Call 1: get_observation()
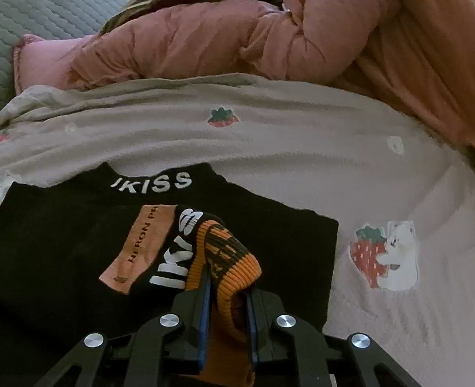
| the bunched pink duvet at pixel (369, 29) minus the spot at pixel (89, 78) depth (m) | -0.123 |
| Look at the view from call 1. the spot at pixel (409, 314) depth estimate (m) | 0.154 |
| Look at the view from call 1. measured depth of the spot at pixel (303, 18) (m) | 0.366 |
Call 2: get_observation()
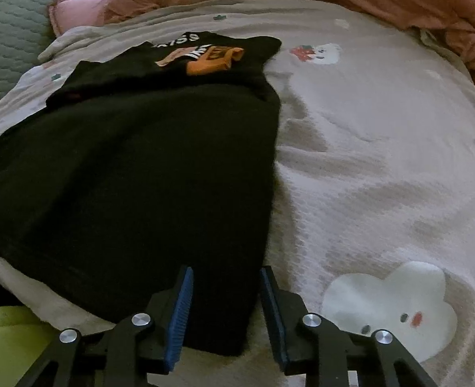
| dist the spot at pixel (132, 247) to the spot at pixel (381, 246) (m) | 0.148 |
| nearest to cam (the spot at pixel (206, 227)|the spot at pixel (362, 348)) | spot at pixel (362, 348) |
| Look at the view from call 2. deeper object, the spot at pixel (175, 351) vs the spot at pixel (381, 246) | spot at pixel (381, 246) |
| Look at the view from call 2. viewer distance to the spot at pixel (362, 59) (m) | 0.308 |
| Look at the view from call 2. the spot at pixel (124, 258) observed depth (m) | 0.137 |
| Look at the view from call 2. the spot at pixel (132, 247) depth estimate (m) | 0.139 |
